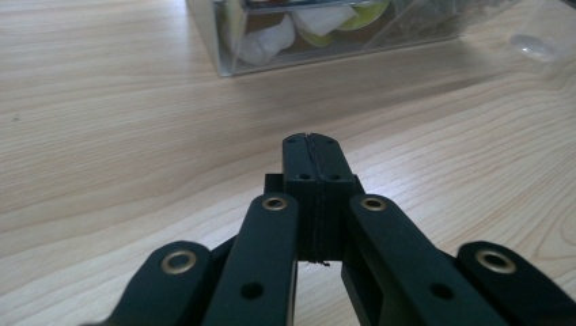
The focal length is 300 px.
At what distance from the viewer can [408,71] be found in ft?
0.872

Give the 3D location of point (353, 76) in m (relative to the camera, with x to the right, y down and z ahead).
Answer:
(0.056, -0.074, 0.251)

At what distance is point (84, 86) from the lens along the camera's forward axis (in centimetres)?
20.9

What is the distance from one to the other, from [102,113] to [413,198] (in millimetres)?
213

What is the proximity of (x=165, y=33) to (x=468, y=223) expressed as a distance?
274mm

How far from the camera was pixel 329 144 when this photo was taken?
118 mm

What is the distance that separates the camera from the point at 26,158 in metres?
0.172

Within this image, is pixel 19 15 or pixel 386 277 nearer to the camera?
pixel 386 277

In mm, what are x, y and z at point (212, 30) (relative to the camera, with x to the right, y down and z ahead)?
(-54, -95, 211)

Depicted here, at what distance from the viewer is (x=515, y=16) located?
0.355m

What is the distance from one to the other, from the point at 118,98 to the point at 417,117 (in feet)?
0.733

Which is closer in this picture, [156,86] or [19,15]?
[156,86]

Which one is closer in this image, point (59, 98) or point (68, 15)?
point (59, 98)

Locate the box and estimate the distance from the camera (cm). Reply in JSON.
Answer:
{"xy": [299, 34], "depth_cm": 20.4}

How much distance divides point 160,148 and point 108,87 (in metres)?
0.070

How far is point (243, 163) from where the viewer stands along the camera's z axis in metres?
0.188

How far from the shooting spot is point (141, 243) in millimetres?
153

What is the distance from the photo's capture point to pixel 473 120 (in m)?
0.240
